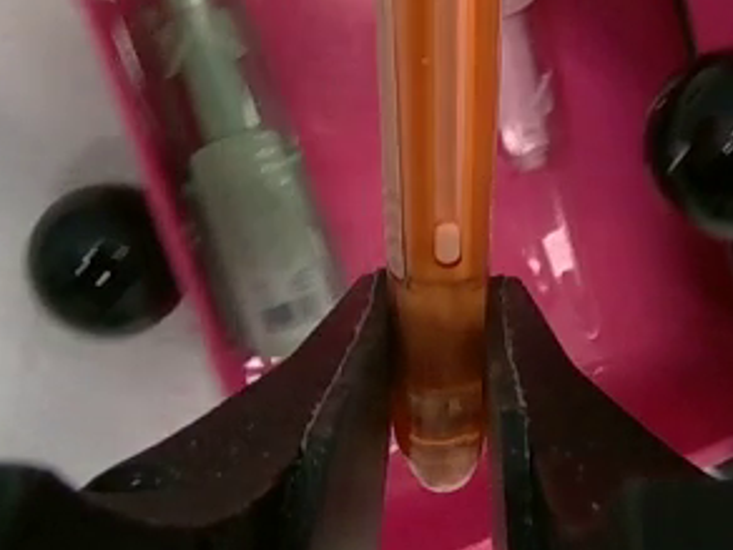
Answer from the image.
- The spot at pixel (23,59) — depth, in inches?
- 8.2 inches.
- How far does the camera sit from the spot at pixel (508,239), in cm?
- 23.2 centimetres.
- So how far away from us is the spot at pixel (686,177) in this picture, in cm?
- 14.6 centimetres.
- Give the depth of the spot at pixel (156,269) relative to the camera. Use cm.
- 19.0 centimetres.
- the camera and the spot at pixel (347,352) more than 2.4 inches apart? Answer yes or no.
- Yes.
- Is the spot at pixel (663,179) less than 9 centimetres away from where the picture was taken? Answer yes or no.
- No.
